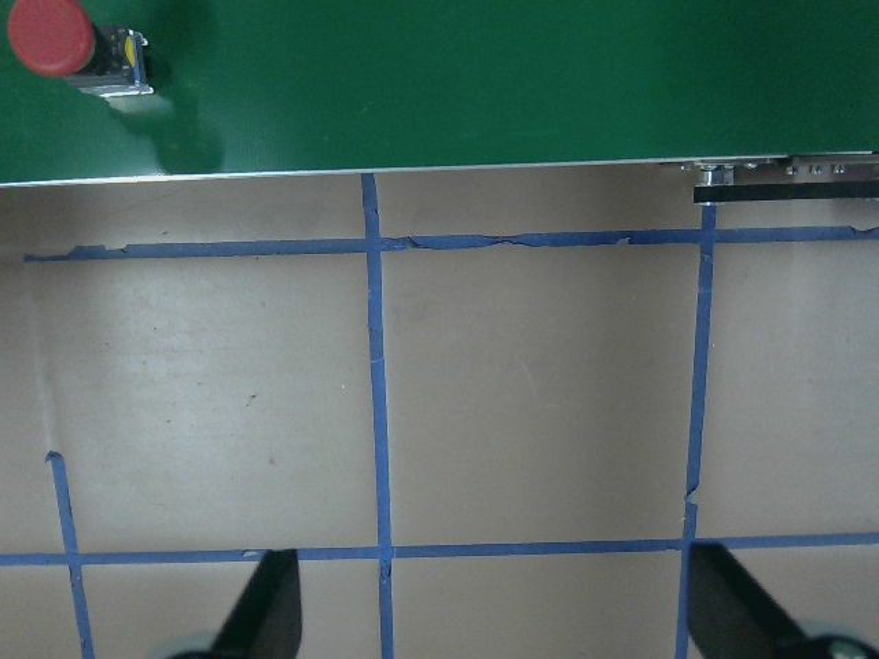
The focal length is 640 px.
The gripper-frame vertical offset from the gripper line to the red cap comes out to 18 cm up.
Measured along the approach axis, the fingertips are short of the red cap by 16 cm.
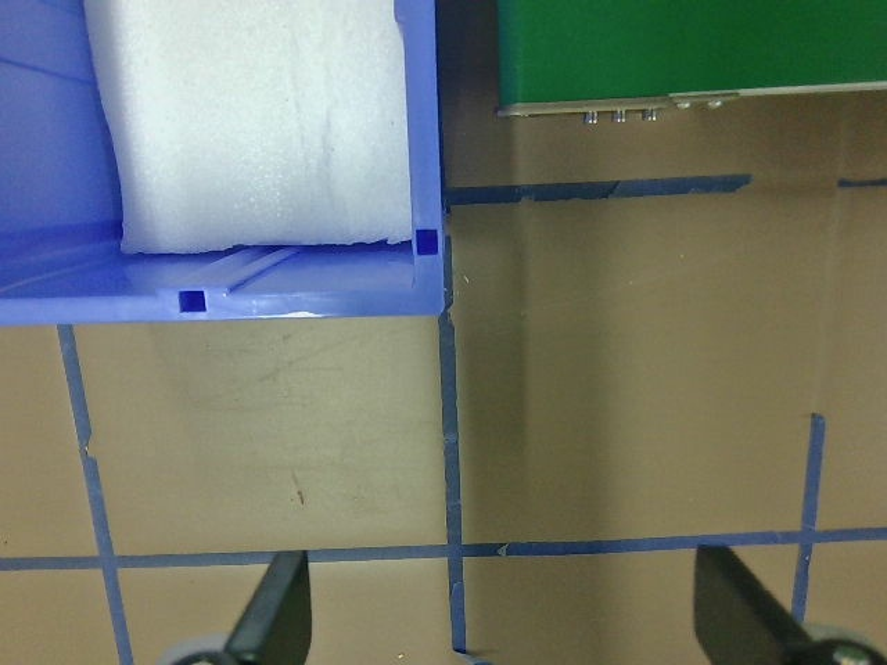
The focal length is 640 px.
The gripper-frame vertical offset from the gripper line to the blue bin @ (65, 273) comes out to 7 cm up.
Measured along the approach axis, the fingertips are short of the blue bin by 16 cm.
